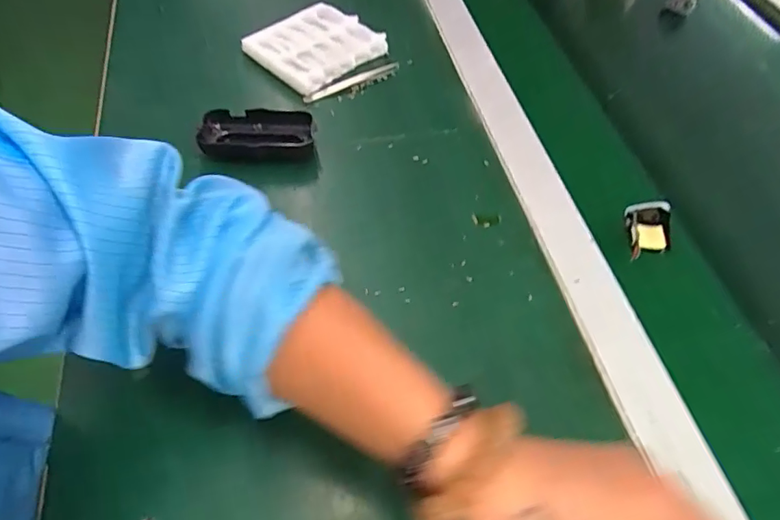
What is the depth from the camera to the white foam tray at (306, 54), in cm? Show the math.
Edge pixels: (241, 39), (388, 53)
True span across the view ≈ 16.9 cm
Span in the image = √((388 − 241)² + (53 − 39)²) = 148 px
Focal length ≈ 500 px
Distance from the camera = focal length × true span / span in the image = 500 × 16.9 / 148 = 57.1 cm
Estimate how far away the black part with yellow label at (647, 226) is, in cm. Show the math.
Edge pixels: (635, 203), (634, 260)
True span across the view ≈ 5.1 cm
Span in the image = √((635 − 634)² + (260 − 203)²) = 57 px
Distance from the camera = focal length × true span / span in the image = 500 × 5.1 / 57 = 44.7 cm
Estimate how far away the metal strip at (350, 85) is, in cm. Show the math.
Edge pixels: (303, 99), (398, 67)
True span across the view ≈ 11.1 cm
Span in the image = √((398 − 303)² + (99 − 67)²) = 100 px
Distance from the camera = focal length × true span / span in the image = 500 × 11.1 / 100 = 55.5 cm
